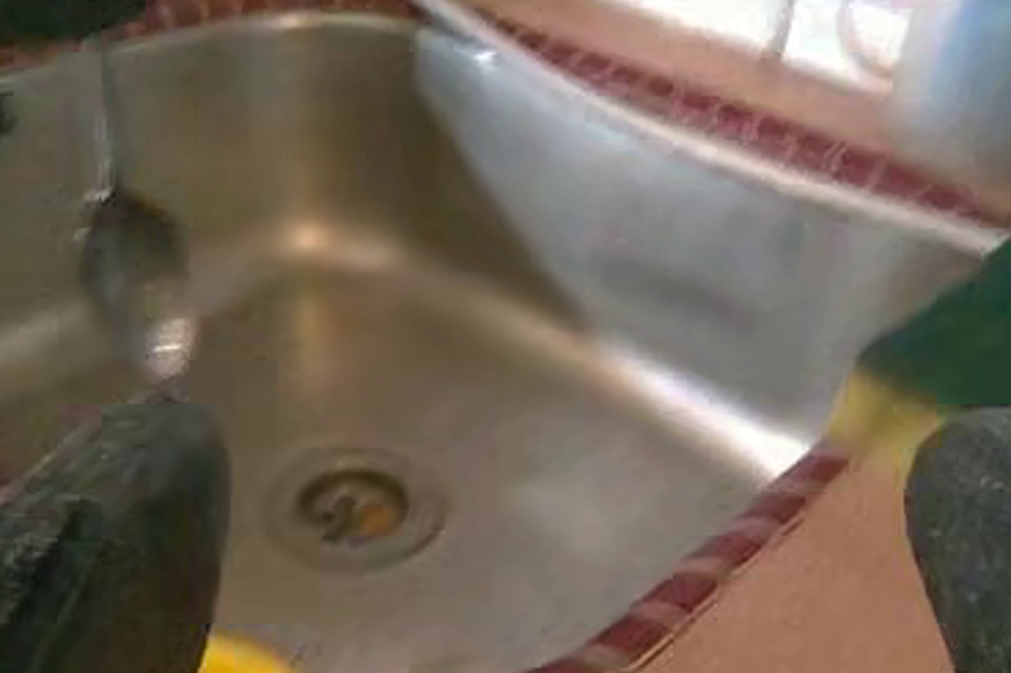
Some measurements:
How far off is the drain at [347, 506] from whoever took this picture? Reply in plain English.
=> Somewhere near 50.5 centimetres.
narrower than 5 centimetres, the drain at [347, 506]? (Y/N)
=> N
